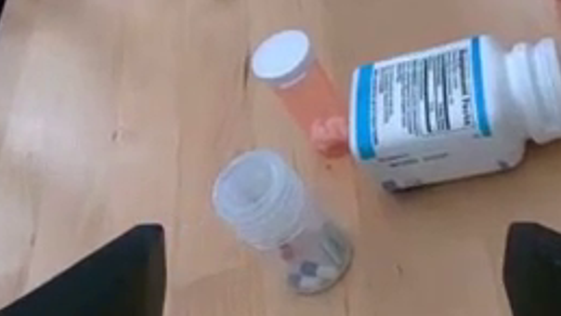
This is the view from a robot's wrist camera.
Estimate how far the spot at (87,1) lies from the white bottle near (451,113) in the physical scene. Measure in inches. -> Best guess: 14.4 in.
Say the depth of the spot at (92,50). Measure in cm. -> Somewhere near 49.2 cm.
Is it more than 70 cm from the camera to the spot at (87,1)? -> no
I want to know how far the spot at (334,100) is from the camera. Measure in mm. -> Maybe 316 mm.
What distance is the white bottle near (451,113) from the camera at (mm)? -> Around 263 mm.
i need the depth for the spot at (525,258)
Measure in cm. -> About 10.5 cm.
